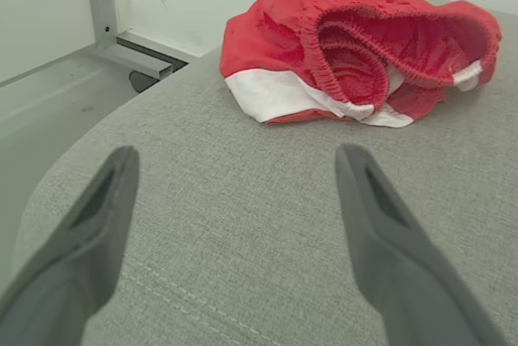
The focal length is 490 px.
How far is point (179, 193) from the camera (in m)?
0.30
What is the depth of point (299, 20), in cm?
29.6
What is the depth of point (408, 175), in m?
0.29
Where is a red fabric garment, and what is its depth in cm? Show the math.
Pixel: (340, 48)
Endpoints: (223, 44), (497, 51)
Apparent size = sqrt((497 - 223)^2 + (51 - 44)^2) = 274 px
True size: about 18.0 cm
Depth = focal length * true size / apparent size = 490 * 18.0 / 274 = 32.2 cm
